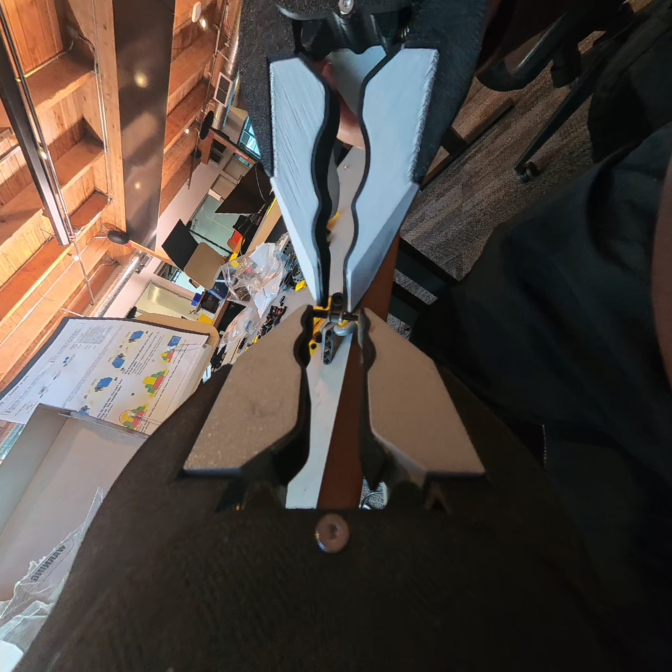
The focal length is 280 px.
Operator: Is it the case that the surface at column 602, row 387 is closer to the camera than the surface at column 139, row 471?
(A) No
(B) Yes
Robot: (A)
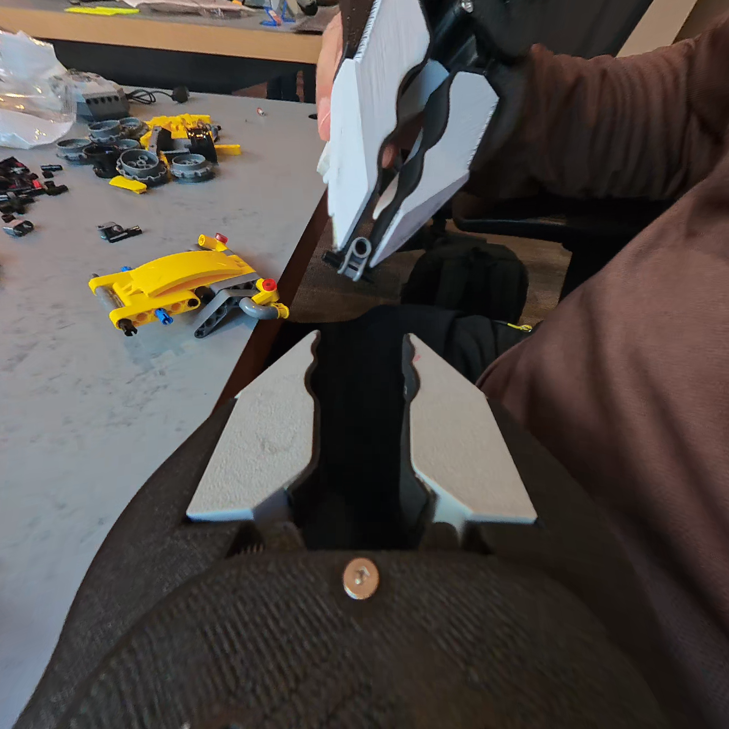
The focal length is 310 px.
Operator: Is it the case that the surface at column 210, row 688 is closer to the camera than the surface at column 185, row 510?
(A) Yes
(B) No
Robot: (A)
